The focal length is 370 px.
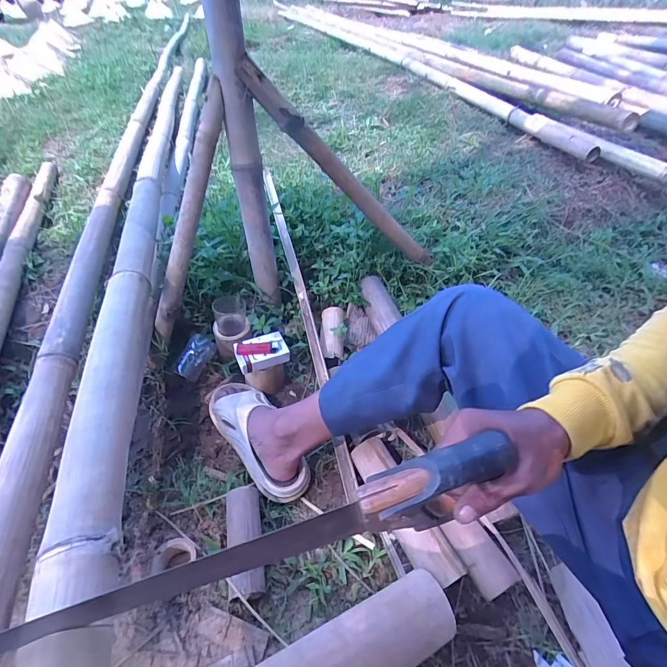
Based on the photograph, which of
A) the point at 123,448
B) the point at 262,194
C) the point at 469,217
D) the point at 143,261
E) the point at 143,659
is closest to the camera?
the point at 123,448

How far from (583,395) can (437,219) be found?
2.815 feet

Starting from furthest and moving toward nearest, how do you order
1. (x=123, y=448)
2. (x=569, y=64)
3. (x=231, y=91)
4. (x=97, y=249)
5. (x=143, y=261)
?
(x=569, y=64)
(x=97, y=249)
(x=143, y=261)
(x=231, y=91)
(x=123, y=448)

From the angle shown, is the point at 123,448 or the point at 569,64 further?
the point at 569,64

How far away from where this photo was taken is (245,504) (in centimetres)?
57.2

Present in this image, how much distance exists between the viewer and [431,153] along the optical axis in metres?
1.407

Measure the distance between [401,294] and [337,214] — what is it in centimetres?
32.4

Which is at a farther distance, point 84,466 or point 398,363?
point 398,363

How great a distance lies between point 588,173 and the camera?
1.284 meters

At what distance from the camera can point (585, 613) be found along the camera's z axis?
1.601 feet

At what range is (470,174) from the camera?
4.268 ft

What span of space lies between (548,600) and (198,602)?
51.8cm

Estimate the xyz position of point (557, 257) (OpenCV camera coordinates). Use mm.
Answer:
(637, -217, 1058)

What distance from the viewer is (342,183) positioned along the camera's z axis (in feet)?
2.484

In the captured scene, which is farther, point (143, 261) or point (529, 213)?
point (529, 213)

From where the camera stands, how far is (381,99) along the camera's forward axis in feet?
5.667

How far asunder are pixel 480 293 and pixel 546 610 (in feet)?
1.520

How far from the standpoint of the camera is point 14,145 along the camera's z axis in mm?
1539

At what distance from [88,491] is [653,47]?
106.06 inches

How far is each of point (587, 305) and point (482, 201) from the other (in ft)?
1.439

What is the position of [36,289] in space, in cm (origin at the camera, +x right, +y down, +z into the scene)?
(-73.4, -11.0, 92.0)

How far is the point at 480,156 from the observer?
140.7 centimetres

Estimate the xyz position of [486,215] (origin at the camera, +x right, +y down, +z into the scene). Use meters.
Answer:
(0.459, -0.352, 1.113)
